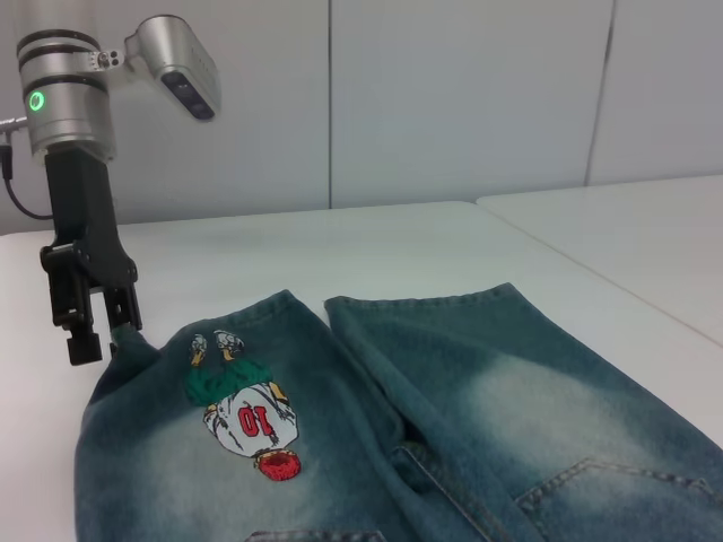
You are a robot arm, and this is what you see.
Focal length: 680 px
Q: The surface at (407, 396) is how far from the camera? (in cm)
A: 45.9 cm
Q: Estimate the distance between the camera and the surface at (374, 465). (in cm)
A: 41.3 cm
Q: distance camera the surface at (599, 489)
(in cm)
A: 39.9 cm
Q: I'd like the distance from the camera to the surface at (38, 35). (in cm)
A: 49.3 cm
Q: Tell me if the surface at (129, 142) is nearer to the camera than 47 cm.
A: Nope
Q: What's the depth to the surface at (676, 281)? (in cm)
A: 69.1 cm
